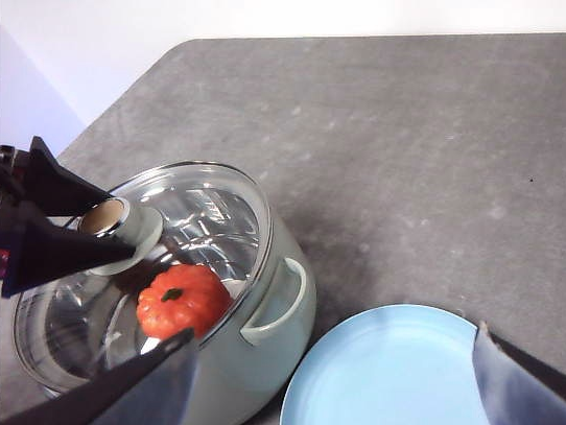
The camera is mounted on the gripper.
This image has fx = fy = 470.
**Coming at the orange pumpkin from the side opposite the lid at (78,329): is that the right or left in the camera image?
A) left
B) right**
B

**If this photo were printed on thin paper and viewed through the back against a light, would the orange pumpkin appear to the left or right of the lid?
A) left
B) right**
A

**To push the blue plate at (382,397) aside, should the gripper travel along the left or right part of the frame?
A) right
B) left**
A

